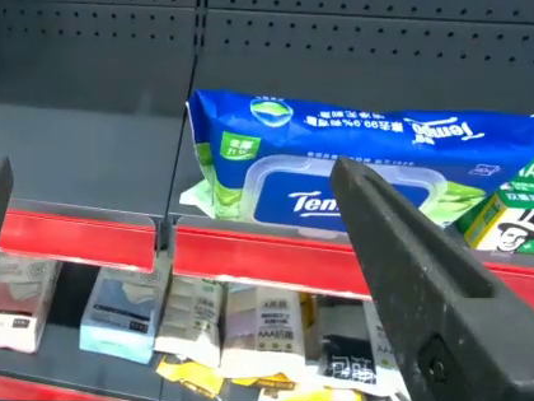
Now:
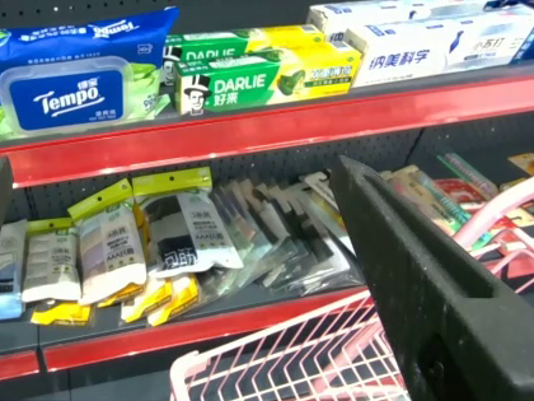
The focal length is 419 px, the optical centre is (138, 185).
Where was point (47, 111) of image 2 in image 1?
[298, 209]
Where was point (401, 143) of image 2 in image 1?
out of view
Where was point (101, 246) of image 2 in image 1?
[253, 314]
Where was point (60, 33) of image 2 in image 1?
[364, 124]
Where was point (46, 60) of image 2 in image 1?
[333, 157]
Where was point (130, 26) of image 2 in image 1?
[466, 130]
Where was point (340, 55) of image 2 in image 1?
out of view
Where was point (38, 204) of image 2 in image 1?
hidden
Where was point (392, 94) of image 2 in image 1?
out of view
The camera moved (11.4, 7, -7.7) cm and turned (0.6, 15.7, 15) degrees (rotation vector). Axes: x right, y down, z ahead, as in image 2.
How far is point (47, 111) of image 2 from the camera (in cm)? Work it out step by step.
In image 1: (298, 209)
Lens distortion: small
Corrected for the turn = (298, 209) rotated by (-0.6, -15.7, -15) degrees = (179, 187)
Disparity in x = 179 − 47 = 132 px
Pixels from centre = 179 − 138 = 41 px
Depth = (focal length × move right − pixels from centre × move ahead) ÷ disparity = (419 × 11.4 − 41 × (-7.7)) ÷ 132 = (4776.6 − (-315.7)) ÷ 132 = 5092.3 ÷ 132 = 38.6 cm
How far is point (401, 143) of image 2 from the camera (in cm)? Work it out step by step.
In image 1: out of view, so can't triangulate
Estimated depth ≈ 103.0 cm
